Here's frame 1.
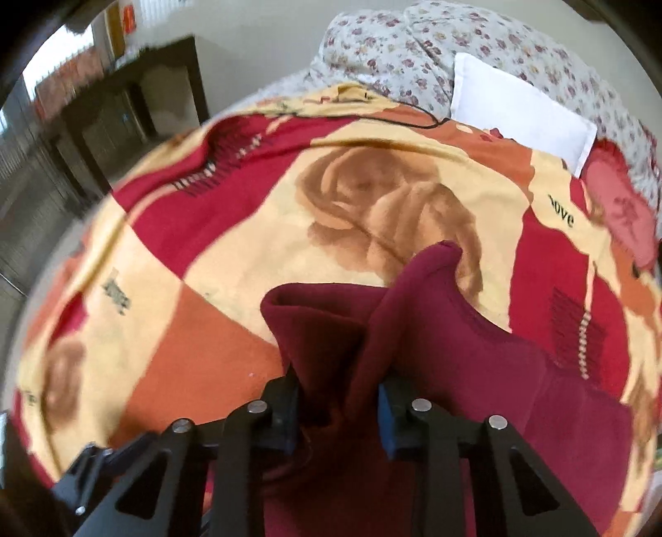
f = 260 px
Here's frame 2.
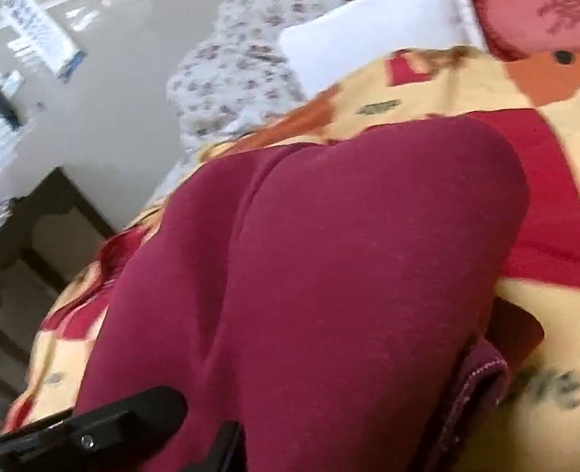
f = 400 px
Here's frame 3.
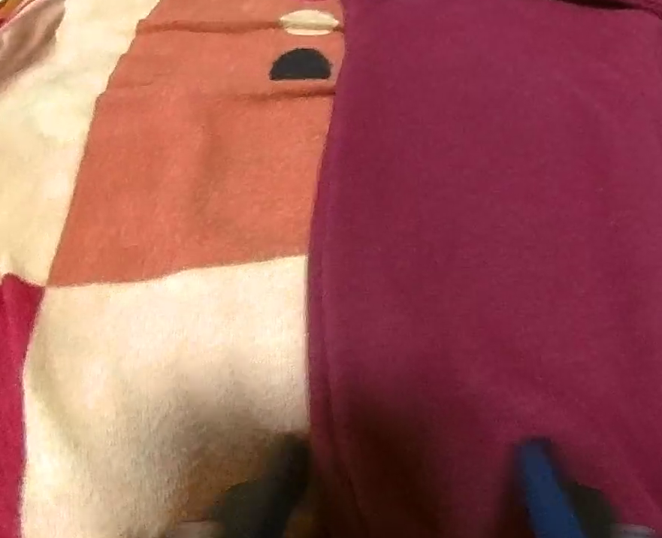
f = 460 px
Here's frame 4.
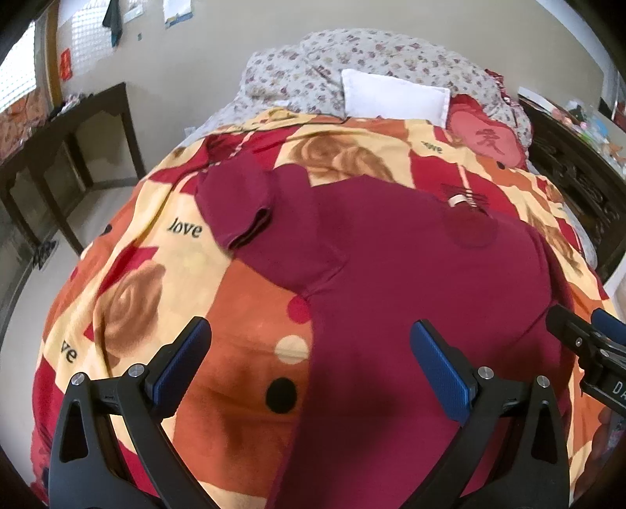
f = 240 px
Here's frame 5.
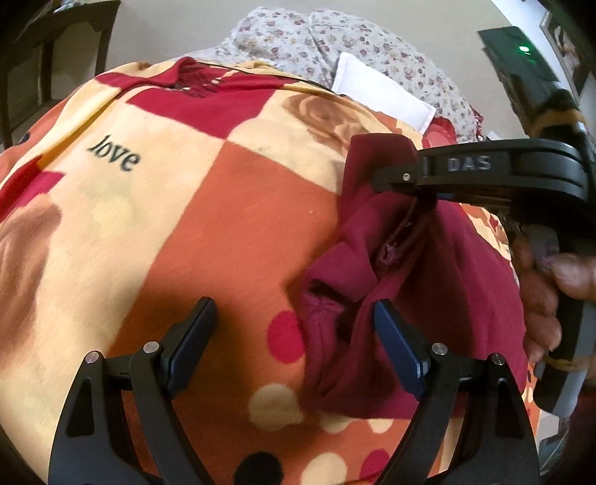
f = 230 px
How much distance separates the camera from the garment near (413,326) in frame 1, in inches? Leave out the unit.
4.3
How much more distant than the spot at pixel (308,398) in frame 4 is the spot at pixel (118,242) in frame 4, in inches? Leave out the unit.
3.3
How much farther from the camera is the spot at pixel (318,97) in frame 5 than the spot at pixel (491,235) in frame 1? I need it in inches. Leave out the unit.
2.7
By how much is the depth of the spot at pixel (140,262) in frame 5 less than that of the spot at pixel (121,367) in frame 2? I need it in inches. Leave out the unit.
1.9
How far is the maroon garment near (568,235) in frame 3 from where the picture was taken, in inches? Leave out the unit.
5.4
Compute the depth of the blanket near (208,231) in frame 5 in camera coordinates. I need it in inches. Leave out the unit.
5.2
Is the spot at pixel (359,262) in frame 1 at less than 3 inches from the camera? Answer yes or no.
no
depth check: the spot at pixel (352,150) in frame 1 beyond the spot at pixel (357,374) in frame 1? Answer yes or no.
yes
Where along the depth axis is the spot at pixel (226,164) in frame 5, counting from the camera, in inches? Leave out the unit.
6.1
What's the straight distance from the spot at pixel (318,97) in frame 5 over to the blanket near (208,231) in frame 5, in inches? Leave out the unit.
10.5
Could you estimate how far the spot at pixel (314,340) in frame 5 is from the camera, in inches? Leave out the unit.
4.9
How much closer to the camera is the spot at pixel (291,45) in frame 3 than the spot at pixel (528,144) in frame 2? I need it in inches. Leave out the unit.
3.8
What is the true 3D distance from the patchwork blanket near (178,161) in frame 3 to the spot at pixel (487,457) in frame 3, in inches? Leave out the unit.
5.6
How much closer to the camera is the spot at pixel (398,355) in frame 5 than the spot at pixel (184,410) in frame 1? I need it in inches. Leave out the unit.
2.8
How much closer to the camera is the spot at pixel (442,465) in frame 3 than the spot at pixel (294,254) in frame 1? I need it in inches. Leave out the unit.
2.9
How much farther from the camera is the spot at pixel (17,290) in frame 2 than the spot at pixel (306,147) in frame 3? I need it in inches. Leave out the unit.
75.9
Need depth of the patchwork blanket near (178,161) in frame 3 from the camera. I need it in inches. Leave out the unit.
6.3
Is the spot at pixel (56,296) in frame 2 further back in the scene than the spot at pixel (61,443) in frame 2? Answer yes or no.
yes
